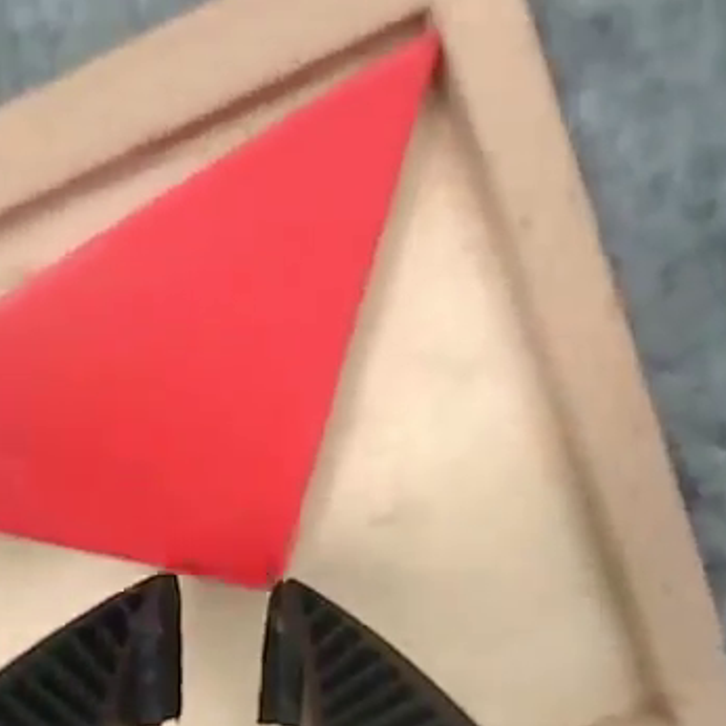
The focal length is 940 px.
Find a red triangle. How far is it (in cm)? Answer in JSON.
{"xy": [131, 418], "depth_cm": 11.7}
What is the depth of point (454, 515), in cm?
13.2
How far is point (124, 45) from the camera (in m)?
0.11
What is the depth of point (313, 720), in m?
0.10
